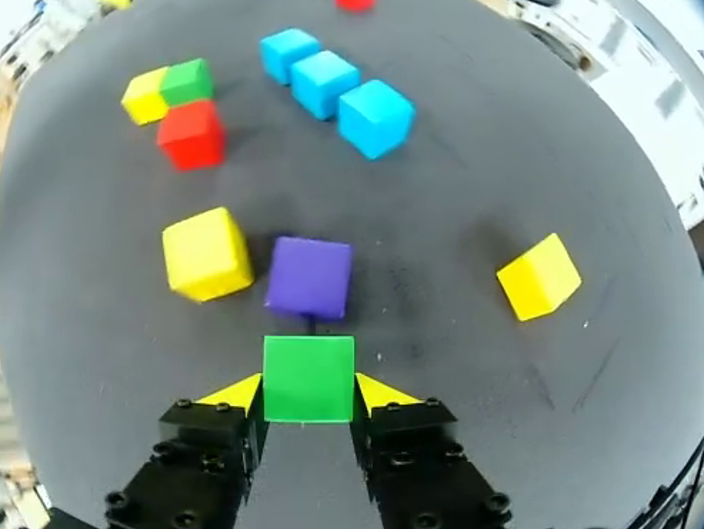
Q: Distance of the spot at pixel (389, 421) from the lens in cm? Leave out the unit.
A: 6.8
Q: I'd like to know which is nearer the camera: the green cube seen at (309, 373) or the spot at pixel (97, 263).
A: green cube seen at (309, 373)
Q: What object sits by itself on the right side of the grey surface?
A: A yellow cube
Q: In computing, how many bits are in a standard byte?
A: Eight bits
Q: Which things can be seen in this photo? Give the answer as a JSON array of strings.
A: ["green cubes", "yellow cubes", "blue cubes", "red cubes", "purple cube", "black gripper with yellow tips", "grey table"]
Q: How far from the camera would you say the table seen at (481, 393) is in cm? Leave out the unit.
A: 13.4
Q: Please compare the purple cube seen at (309, 275) and the spot at pixel (192, 160) and say which is nearer to the camera.
A: purple cube seen at (309, 275)
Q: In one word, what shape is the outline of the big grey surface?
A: Round
